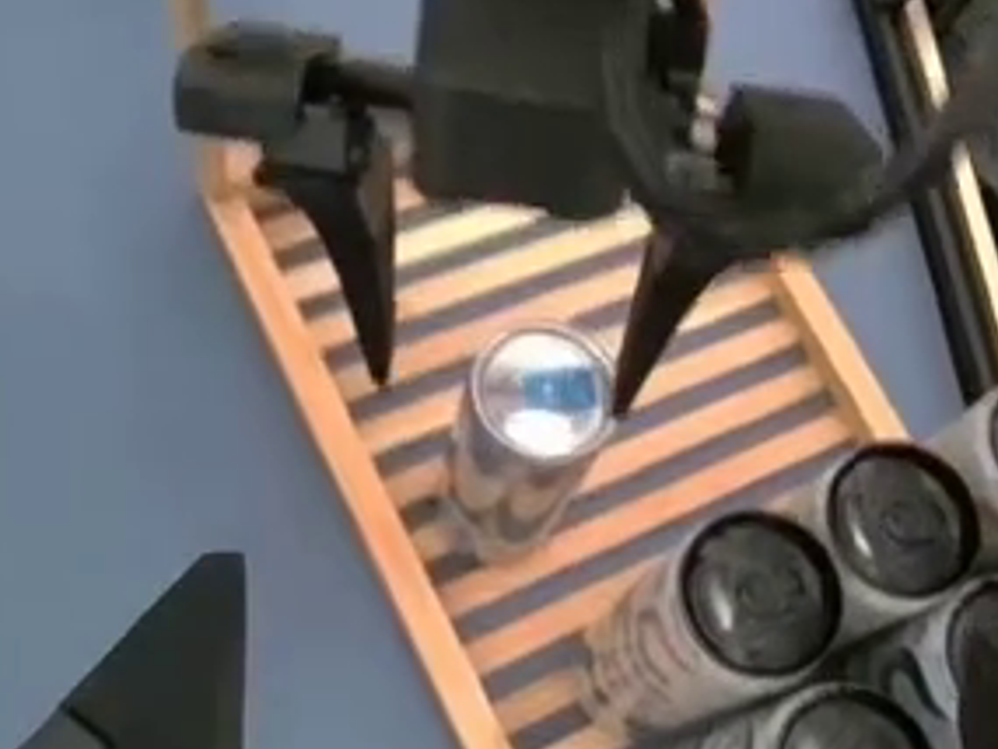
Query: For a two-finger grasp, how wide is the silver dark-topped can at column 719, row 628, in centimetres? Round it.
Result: 5 centimetres
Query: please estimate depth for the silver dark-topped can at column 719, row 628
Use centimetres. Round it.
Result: 34 centimetres
